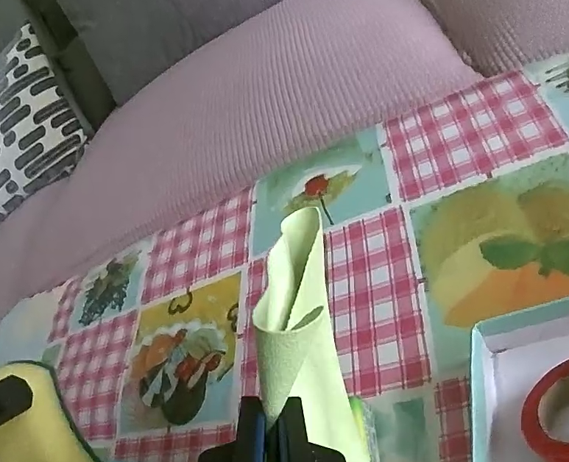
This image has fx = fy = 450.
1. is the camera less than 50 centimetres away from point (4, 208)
no
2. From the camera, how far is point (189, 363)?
Somewhere near 31.1 centimetres.
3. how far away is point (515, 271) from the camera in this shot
Maybe 21.7 centimetres.
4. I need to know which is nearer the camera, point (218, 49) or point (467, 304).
It's point (467, 304).
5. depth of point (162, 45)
77.7 centimetres, roughly.
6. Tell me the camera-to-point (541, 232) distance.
Roughly 22.1 centimetres.
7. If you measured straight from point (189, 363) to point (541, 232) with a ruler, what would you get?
That's roughly 24.8 centimetres.
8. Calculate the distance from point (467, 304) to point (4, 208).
Best guess: 108.4 centimetres.
